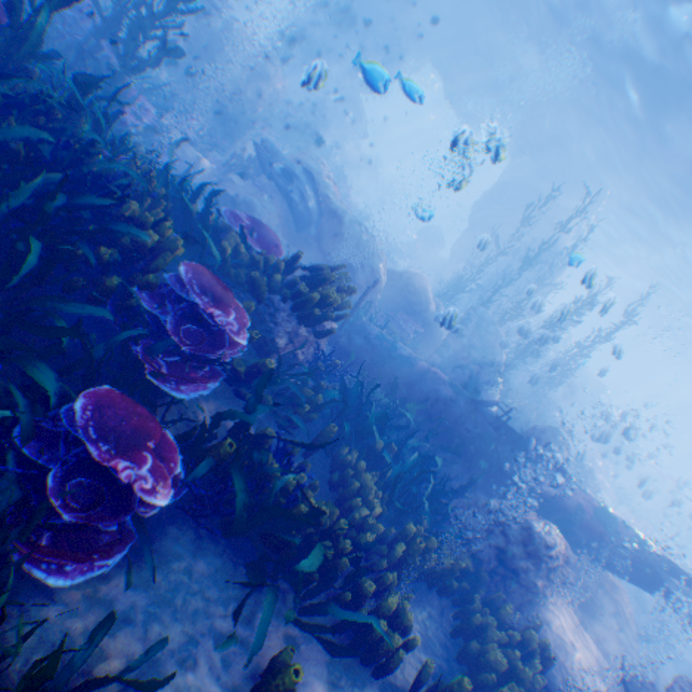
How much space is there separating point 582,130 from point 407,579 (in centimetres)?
2772

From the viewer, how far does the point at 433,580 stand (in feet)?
20.8

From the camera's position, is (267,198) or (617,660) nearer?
(617,660)

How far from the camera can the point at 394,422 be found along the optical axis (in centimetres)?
864

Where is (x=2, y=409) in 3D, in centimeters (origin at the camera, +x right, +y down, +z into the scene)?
(-228, 43, 338)

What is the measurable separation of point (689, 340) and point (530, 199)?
24.9 meters

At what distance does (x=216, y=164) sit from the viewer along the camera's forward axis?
47.5ft

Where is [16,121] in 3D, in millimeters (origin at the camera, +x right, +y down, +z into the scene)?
(-3008, -2071, 4664)

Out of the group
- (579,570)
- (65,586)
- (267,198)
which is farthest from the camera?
(267,198)

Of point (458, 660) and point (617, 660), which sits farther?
point (617, 660)

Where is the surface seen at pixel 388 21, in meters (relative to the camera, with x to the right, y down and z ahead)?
(2.63, -19.07, 27.72)

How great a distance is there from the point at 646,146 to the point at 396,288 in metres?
15.3

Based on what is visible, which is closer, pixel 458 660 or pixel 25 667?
pixel 25 667

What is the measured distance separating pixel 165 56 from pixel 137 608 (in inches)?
346

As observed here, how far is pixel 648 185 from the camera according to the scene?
23.7 m

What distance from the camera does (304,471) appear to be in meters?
5.91

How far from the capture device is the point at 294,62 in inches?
1152

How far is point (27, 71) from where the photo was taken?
523 centimetres

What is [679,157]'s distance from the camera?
19164mm

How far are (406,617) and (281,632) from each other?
1370 mm

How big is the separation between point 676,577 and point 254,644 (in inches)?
388

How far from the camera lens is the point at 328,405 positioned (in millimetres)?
7202

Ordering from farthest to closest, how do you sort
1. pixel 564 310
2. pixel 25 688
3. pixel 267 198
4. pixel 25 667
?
pixel 267 198, pixel 564 310, pixel 25 667, pixel 25 688
